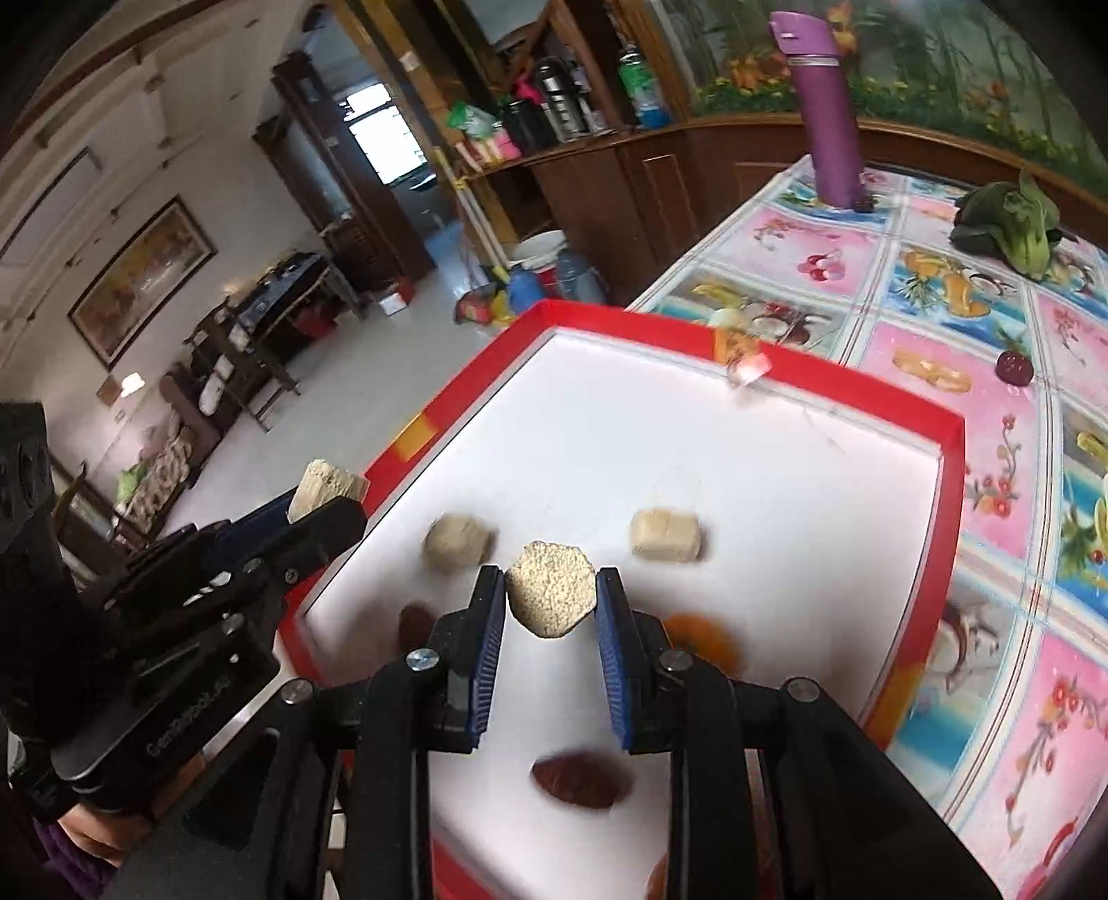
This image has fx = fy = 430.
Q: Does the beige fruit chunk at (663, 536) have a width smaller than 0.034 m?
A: yes
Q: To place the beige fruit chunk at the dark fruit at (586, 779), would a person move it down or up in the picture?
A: down
